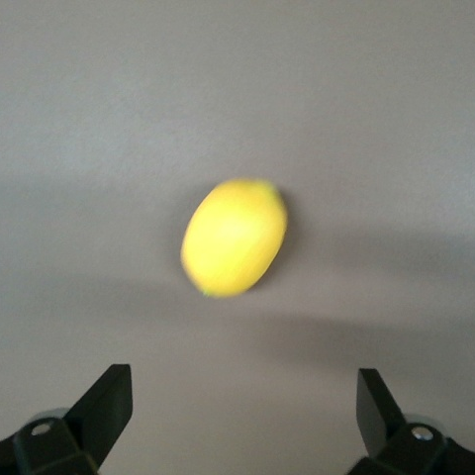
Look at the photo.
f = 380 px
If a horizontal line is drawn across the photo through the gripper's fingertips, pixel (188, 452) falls below it.
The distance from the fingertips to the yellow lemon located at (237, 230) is 10 centimeters.
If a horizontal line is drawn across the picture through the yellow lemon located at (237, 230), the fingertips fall below it.
